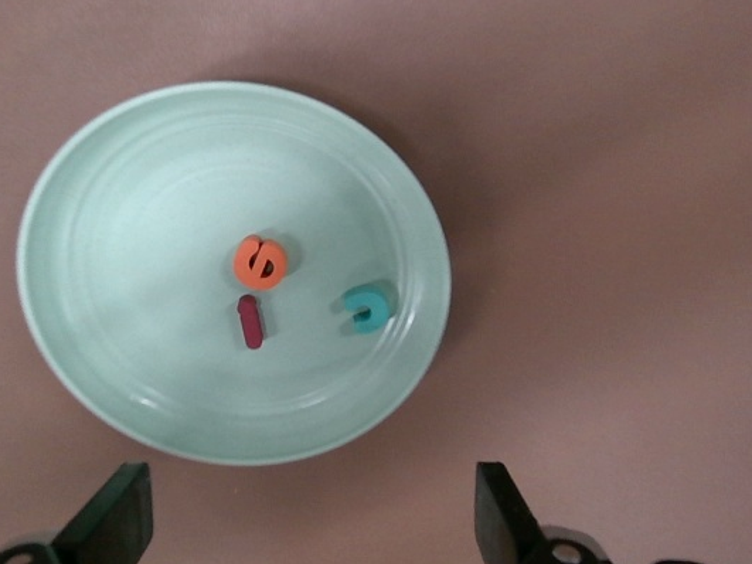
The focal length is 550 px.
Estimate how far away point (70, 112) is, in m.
0.241
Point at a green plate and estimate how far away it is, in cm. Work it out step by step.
Pixel: (133, 289)
Edges: (31, 192), (434, 354)
Span in pixels = sqrt((434 - 31)^2 + (354 - 192)^2) = 434 px
Real span ≈ 19.6 cm
Distance = focal length * real span / span in pixels = 550 * 19.6 / 434 = 24.8 cm
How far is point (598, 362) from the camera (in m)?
0.315
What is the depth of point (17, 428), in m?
0.301
